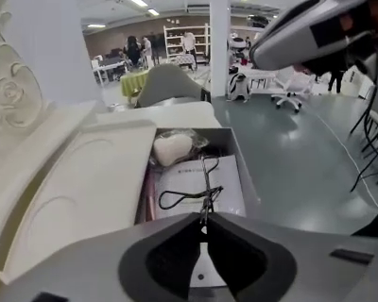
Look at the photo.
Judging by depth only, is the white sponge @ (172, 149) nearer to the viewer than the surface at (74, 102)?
yes
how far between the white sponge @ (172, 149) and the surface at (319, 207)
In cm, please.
roughly 123.3 cm
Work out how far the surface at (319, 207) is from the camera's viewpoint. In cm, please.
roughly 79.2 cm
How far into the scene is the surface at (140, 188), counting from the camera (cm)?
roughly 14.5 cm
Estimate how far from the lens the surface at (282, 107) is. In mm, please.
roughly 1932 mm
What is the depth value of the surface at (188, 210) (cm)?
roughly 16.4 cm
